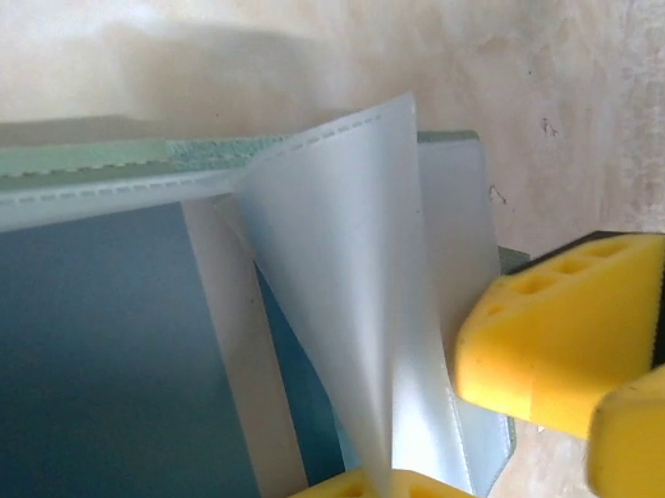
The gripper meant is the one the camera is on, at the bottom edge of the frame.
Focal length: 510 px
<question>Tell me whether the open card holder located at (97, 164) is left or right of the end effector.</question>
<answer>left</answer>
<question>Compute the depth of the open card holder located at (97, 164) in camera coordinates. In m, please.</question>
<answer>0.068 m</answer>
